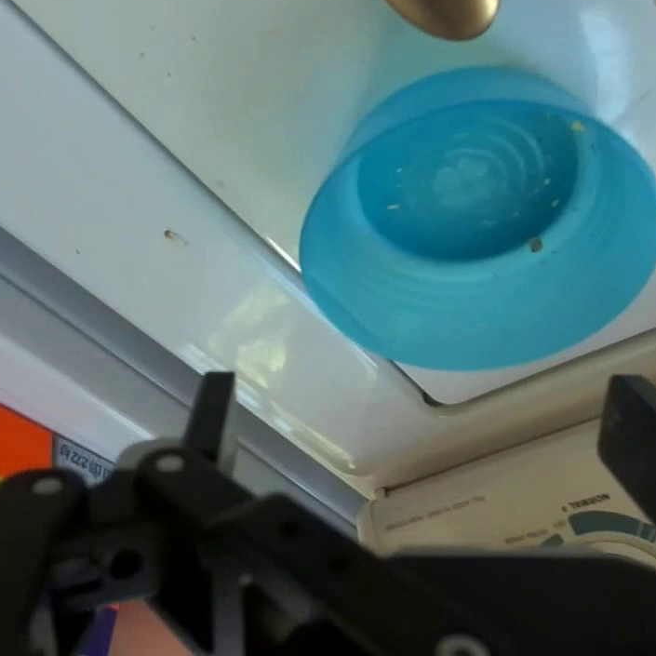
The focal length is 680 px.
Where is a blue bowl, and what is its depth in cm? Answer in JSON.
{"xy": [478, 303], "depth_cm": 29.8}
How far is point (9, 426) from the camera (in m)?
0.40
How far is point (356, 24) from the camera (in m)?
0.23
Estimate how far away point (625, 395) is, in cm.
15.1
